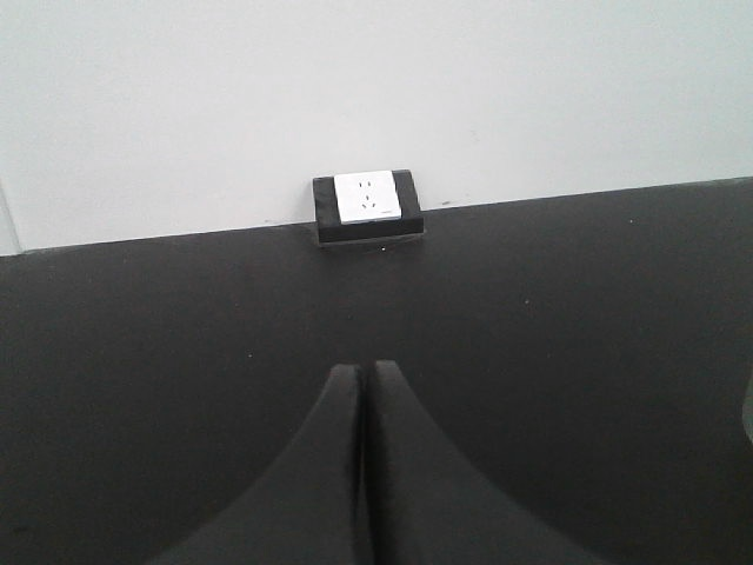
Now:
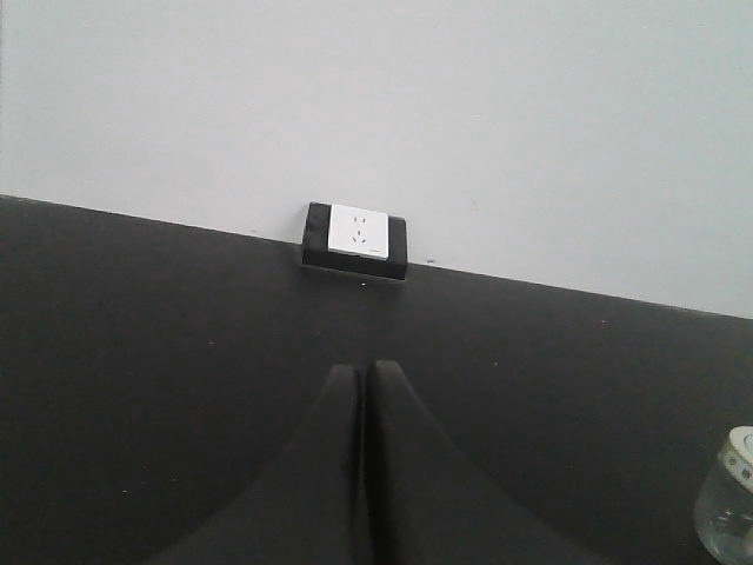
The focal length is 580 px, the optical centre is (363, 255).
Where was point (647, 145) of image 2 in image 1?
[641, 25]
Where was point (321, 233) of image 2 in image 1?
[331, 208]
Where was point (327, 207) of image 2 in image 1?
[330, 180]
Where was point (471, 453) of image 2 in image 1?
[514, 405]
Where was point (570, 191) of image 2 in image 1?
[570, 95]
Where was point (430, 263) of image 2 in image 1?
[445, 205]
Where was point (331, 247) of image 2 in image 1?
[343, 220]
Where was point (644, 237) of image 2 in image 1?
[658, 120]
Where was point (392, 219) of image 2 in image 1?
[396, 174]
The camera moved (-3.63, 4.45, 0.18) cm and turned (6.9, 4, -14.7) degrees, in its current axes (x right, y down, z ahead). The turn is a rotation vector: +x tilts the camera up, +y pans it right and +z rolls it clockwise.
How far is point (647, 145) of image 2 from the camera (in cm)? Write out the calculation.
Same point in image 1: (641, 25)
Lens distortion: small
Corrected for the turn = (641, 25) rotated by (-6.9, -4, 14.7) degrees = (622, 175)
Disparity in y = 175 - 145 = 30 px
Pixels from centre = 175 - 255 = -80 px
Depth = (focal length × move down - pixels from centre × move ahead) / disparity = (580 × 4.45 - (-80) × 0.18) / 30 = (2581 - (-14.4)) / 30 = 2595.4 / 30 = 86.5 cm
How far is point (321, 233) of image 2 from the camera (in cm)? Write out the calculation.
Same point in image 1: (331, 208)
Lens distortion: small
Corrected for the turn = (331, 208) rotated by (-6.9, -4, 14.7) degrees = (295, 265)
Disparity in y = 265 - 233 = 32 px
Pixels from centre = 265 - 255 = 10 px
Depth = (focal length × move down - pixels from centre × move ahead) / disparity = (580 × 4.45 - 10 × 0.18) / 32 = (2581 - 1.8) / 32 = 2579.2 / 32 = 80.6 cm
